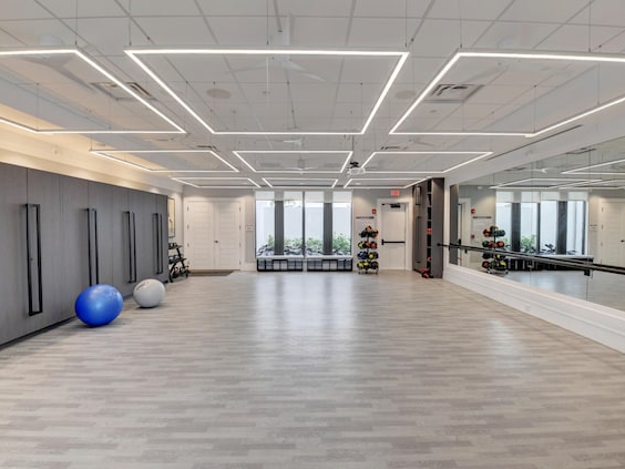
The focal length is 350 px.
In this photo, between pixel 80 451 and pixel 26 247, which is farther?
pixel 26 247

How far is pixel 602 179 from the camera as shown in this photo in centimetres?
501

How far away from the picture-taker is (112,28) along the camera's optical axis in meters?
3.28

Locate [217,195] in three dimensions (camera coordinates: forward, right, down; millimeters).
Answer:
(12800, -3470, -1423)

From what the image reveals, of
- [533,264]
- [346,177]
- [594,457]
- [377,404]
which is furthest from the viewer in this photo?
[346,177]

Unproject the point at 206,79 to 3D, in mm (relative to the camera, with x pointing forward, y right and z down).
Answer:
(4397, -1331, -1954)

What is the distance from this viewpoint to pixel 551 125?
4.26 metres

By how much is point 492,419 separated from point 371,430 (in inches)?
39.2

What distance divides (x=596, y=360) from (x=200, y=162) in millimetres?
9464

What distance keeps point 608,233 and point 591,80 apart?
2207 millimetres

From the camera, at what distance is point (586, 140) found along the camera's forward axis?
16.4ft

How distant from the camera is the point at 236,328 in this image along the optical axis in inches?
212

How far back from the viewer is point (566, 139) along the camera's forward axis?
5.39 meters

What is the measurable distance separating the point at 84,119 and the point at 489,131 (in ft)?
21.8

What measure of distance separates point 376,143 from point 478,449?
6.27 meters

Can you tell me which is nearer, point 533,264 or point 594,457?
point 594,457

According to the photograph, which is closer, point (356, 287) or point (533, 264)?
point (533, 264)

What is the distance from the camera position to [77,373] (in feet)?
12.3

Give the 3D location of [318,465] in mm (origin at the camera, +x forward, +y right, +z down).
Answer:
(2246, 40, 1490)

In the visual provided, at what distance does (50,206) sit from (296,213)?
8.44m

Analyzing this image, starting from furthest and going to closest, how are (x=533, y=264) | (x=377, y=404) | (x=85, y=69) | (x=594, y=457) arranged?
(x=533, y=264) → (x=85, y=69) → (x=377, y=404) → (x=594, y=457)

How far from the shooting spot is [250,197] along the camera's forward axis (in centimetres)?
1287

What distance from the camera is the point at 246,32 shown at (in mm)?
3337
